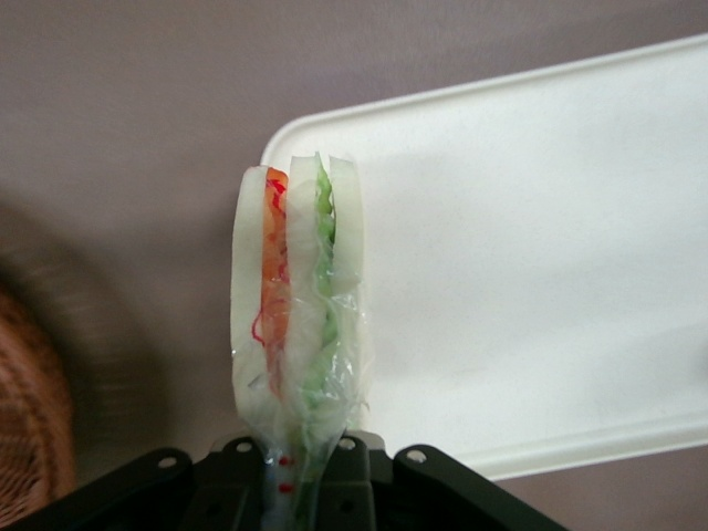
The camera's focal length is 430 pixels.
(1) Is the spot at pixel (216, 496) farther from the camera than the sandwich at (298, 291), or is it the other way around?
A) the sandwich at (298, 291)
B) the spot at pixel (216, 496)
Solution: A
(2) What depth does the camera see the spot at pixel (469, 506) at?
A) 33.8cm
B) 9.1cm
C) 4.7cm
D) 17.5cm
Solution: B
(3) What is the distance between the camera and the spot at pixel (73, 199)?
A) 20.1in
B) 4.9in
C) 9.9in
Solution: C
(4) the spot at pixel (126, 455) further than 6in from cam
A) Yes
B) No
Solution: A
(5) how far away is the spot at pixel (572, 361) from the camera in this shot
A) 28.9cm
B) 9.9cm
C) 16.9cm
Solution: A
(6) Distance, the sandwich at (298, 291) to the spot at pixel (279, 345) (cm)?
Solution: 1.8cm
